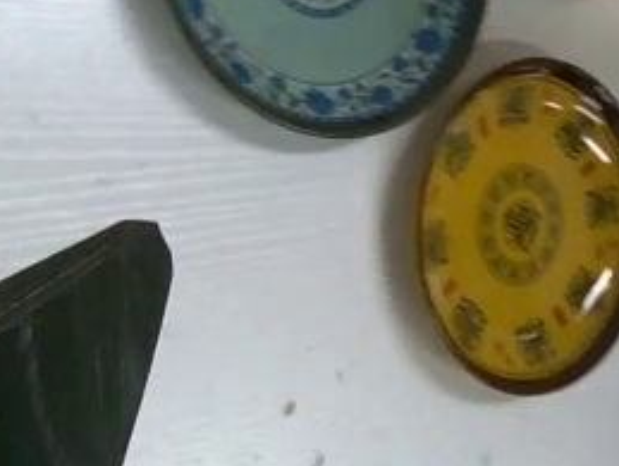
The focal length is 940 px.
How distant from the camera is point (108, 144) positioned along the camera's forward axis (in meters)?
0.32

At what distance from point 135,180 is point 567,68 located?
203 millimetres

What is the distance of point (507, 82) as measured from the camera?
0.40m

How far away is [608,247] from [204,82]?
22.4 centimetres

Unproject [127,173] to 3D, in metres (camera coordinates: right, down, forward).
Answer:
(-0.059, -0.020, 0.324)

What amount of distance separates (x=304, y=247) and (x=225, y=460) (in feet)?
0.26

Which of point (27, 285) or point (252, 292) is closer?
point (27, 285)

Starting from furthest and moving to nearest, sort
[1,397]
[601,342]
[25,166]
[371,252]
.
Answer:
[601,342]
[371,252]
[25,166]
[1,397]

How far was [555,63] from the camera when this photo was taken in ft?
1.34

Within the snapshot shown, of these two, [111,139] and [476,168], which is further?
[476,168]

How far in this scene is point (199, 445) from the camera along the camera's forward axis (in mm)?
346

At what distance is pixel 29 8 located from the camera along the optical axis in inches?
11.97

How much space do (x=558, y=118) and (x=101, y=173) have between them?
21.3cm

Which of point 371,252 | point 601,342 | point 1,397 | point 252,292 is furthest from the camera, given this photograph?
point 601,342

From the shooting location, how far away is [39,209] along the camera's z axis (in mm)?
311

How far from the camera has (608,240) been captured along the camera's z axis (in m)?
0.45

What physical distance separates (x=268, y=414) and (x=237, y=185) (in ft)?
0.28

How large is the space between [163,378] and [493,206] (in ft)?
0.52

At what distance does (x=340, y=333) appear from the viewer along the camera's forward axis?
374 mm

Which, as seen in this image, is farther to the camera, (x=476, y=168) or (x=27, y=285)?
(x=476, y=168)

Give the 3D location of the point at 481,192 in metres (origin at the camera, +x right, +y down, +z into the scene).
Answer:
(0.075, -0.018, 0.405)

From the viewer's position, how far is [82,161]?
0.32 metres

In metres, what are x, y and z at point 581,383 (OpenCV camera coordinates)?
(0.133, 0.074, 0.452)
